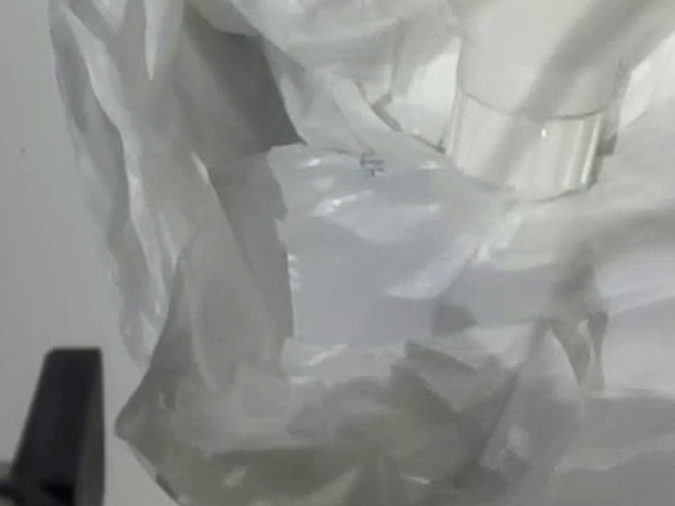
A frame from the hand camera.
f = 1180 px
Who is nearer to the camera, point (105, 275) or point (327, 73)?
A: point (105, 275) B: point (327, 73)
B
Does the camera see point (53, 399) at a greater distance than point (105, 110)?
A: No B: Yes
A
what is distance of point (233, 322) to the camera
A: 18.3 centimetres B: 27.1 centimetres
B
Is point (304, 445) less than 60 centimetres out from the lens?
A: No B: Yes
B
